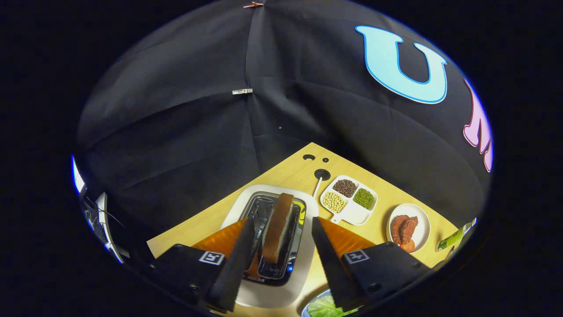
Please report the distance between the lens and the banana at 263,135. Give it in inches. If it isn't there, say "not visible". not visible
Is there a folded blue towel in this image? no
